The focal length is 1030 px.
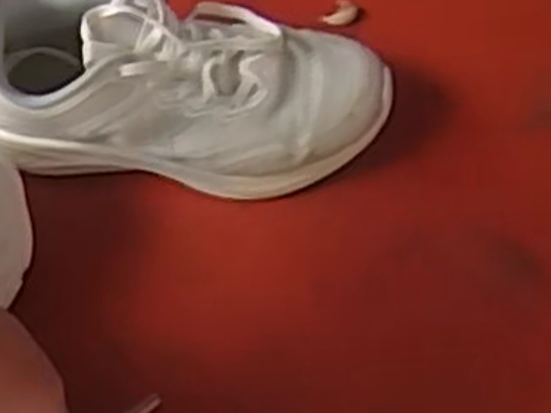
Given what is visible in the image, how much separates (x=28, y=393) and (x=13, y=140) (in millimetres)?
207

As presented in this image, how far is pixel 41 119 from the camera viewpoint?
0.567 m

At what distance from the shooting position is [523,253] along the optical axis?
1.927ft

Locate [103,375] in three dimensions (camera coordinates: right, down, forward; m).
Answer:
(-0.094, 0.093, 0.565)

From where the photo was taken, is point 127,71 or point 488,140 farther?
point 488,140

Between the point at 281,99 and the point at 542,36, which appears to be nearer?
the point at 281,99

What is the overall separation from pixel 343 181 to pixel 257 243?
6.2 cm

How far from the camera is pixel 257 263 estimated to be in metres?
0.596

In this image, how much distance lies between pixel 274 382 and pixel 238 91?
0.163 metres

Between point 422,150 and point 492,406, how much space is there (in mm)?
152

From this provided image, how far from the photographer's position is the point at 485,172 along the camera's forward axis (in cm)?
60.8

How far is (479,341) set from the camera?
1.880 ft

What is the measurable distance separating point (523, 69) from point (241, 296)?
0.721 ft

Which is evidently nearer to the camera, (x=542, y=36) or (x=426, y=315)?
(x=426, y=315)

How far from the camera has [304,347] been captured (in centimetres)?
57.6

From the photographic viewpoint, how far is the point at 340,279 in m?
0.593

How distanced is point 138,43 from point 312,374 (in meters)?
0.206

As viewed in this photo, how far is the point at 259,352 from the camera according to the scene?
0.575 m

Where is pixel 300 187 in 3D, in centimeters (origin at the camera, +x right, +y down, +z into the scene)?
(1.4, -1.1, 60.2)

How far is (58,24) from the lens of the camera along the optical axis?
0.573 m

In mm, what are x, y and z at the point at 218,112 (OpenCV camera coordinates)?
(-32, -53, 577)
